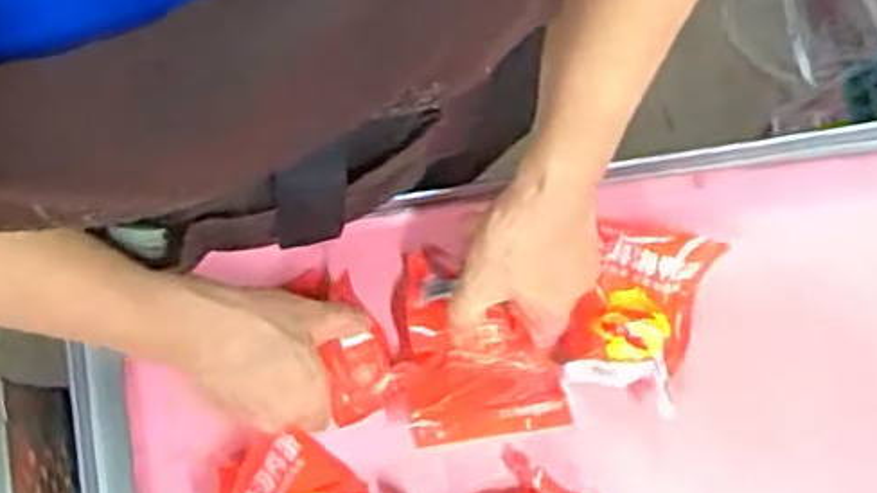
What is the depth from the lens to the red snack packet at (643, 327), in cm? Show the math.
Opposite edges: (667, 229), (612, 387)
Real size across the view ≈ 10.6 cm
Size in pixels = √((667 - 612)² + (387 - 229)²) = 167 px
Focal length ≈ 1020 px
Depth = focal length × real size / size in pixels = 1020 × 10.6 / 167 = 64.7 cm
